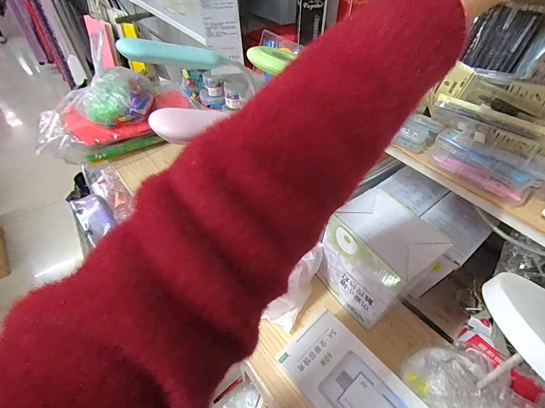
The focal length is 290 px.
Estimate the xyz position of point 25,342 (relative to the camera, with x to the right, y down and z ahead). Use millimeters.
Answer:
(-101, 57, 117)

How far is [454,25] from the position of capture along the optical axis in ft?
0.559

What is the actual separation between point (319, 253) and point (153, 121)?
1.089ft

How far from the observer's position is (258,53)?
0.304 m

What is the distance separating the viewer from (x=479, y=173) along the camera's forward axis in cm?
37.5

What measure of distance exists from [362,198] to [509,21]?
12.09 inches

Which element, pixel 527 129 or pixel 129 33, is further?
pixel 129 33

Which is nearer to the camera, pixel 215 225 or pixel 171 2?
pixel 215 225

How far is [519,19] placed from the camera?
383mm

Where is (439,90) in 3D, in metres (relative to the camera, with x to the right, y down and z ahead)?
(0.241, -0.164, 0.413)

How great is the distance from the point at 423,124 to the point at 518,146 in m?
0.113

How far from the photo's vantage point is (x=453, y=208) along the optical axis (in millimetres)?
470

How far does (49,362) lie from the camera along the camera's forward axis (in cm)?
11.3

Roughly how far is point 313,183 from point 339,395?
0.330 m

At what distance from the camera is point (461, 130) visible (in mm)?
385

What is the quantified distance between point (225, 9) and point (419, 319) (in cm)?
63.7

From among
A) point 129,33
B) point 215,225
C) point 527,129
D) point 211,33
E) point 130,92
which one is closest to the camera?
point 215,225

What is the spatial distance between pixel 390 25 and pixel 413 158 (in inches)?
11.81

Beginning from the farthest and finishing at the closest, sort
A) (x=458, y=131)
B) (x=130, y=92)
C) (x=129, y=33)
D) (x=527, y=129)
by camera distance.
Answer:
(x=129, y=33) → (x=130, y=92) → (x=458, y=131) → (x=527, y=129)

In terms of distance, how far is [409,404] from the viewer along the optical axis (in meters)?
0.343

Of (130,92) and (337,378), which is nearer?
(337,378)

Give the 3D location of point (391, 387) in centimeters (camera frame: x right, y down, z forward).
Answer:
(14.9, 22.9, 35.8)

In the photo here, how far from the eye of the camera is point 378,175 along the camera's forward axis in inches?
21.51
